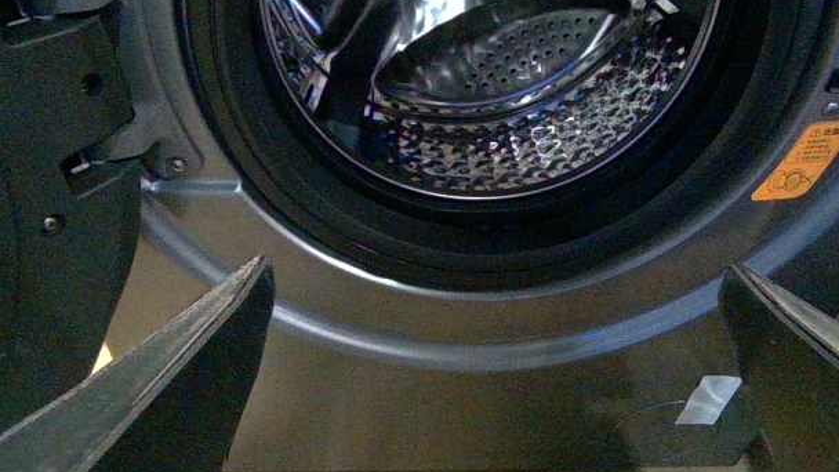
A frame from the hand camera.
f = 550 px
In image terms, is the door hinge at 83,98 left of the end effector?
yes
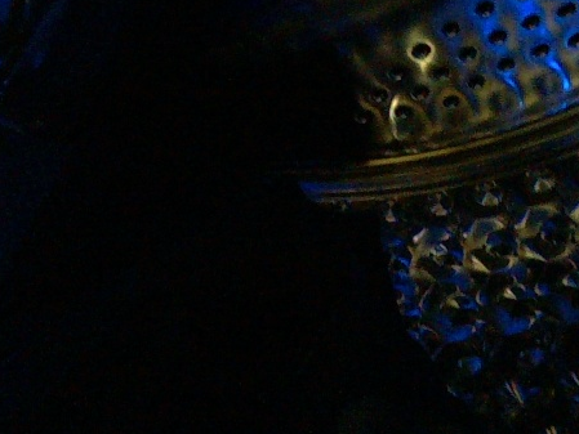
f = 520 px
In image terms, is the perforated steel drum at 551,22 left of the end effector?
no
